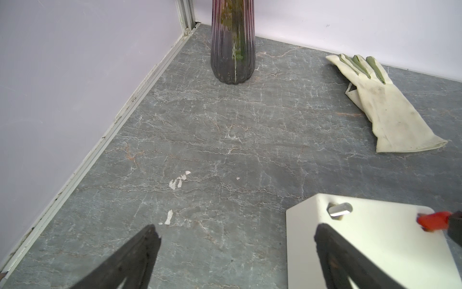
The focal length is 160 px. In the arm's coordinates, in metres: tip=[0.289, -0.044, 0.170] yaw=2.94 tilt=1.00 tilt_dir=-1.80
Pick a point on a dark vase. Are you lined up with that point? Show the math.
Dark vase: pixel (233, 26)
Where the gripper would land, going straight down: (228, 240)
Offset right in the image ≈ 0.003 m
Offset up in the image ≈ 0.313 m
Image right, in the arm's axes = (cos(yaw), sin(yaw)) = (cos(2.94), sin(2.94)) = (-0.980, 0.200)
Image up, in the arm's axes = (-sin(yaw), cos(yaw)) = (-0.200, -0.980)
Move = offset right × image right + offset up × image up = 0.003 × (-0.980, 0.200) + 0.313 × (-0.200, -0.980) = (-0.066, -0.306) m
New position = tip + move = (0.289, -0.044) + (-0.066, -0.306) = (0.223, -0.350) m
Distance to move = √((-0.066)² + (-0.306)²) = 0.313 m
Lined up (within 0.02 m)? 0.313 ≥ 0.02, so no
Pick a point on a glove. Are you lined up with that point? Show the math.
Glove: pixel (403, 133)
Where the gripper would land, going straight down: (228, 240)
Offset right in the image ≈ 0.334 m
Offset up in the image ≈ 0.166 m
Image right, in the arm's axes = (cos(yaw), sin(yaw)) = (cos(2.94), sin(2.94)) = (-0.980, 0.200)
Image up, in the arm's axes = (-sin(yaw), cos(yaw)) = (-0.200, -0.980)
Move = offset right × image right + offset up × image up = 0.334 × (-0.980, 0.200) + 0.166 × (-0.200, -0.980) = (-0.361, -0.096) m
New position = tip + move = (0.289, -0.044) + (-0.361, -0.096) = (-0.072, -0.140) m
Distance to move = √((-0.361)² + (-0.096)²) = 0.374 m
Lined up (within 0.02 m)? 0.374 ≥ 0.02, so no
